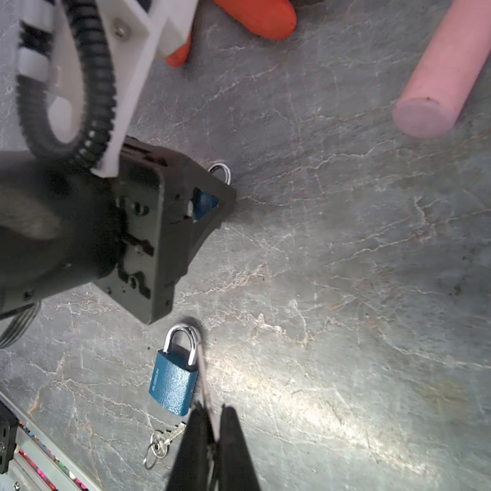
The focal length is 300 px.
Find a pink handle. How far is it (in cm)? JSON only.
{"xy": [427, 107], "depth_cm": 12.8}
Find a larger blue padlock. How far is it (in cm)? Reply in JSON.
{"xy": [174, 374], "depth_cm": 22.8}
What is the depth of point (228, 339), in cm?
21.9
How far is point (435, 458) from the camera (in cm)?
15.3
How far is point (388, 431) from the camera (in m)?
0.164
